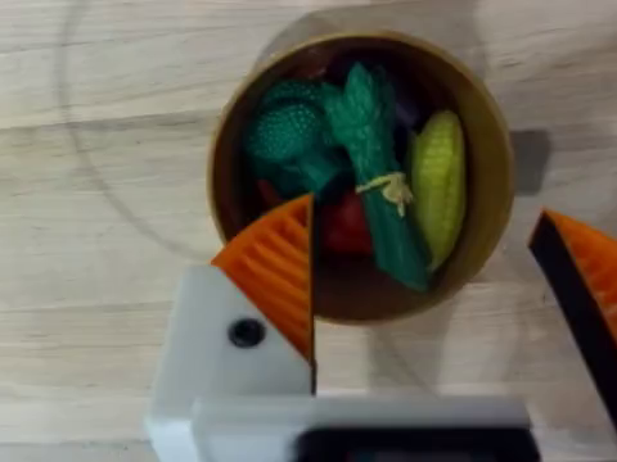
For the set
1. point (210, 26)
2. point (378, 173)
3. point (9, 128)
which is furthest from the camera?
point (9, 128)

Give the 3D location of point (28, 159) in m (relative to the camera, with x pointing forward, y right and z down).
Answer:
(0.319, -0.191, -0.049)

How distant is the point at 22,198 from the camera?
1.068 ft

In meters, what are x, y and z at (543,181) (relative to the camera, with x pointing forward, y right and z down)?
(0.304, 0.151, -0.032)

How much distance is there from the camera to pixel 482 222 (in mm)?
227

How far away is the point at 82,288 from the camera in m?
0.339

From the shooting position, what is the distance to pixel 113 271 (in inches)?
13.17

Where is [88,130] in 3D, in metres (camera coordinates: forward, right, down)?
(0.312, -0.147, -0.067)

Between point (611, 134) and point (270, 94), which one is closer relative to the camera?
point (270, 94)

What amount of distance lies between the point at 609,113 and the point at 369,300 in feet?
0.643

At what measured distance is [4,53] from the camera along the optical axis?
0.994ft

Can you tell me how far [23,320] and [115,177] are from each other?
0.134 m

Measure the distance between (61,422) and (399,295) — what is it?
0.298 metres

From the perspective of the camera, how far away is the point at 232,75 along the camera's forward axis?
299 millimetres

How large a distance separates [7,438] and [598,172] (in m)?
0.480

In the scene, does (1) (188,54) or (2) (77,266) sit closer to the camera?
(1) (188,54)

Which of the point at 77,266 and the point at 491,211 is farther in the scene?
the point at 77,266

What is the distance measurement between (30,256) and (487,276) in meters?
0.324

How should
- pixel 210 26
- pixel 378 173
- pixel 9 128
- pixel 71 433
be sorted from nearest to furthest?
1. pixel 378 173
2. pixel 210 26
3. pixel 9 128
4. pixel 71 433

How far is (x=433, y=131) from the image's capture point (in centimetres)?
22.2

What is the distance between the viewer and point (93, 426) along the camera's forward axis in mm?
366

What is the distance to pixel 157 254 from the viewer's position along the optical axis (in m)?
0.330
